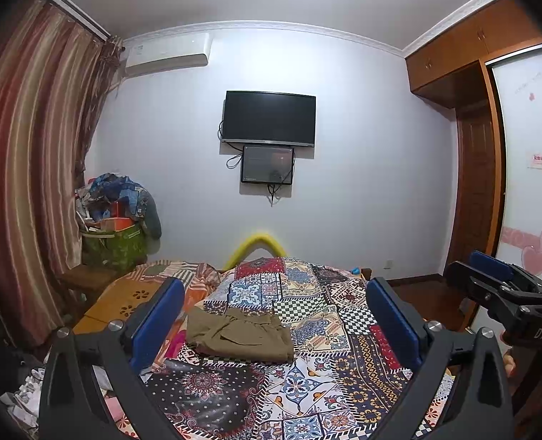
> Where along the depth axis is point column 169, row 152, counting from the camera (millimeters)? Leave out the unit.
1631
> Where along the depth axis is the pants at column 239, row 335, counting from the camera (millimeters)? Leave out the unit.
553
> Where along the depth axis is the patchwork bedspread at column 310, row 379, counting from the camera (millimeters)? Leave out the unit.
413
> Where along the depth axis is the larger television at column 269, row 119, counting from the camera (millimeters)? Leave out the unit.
1574
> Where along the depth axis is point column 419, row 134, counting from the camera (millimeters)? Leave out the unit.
1721
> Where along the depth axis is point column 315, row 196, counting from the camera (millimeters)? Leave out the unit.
1776
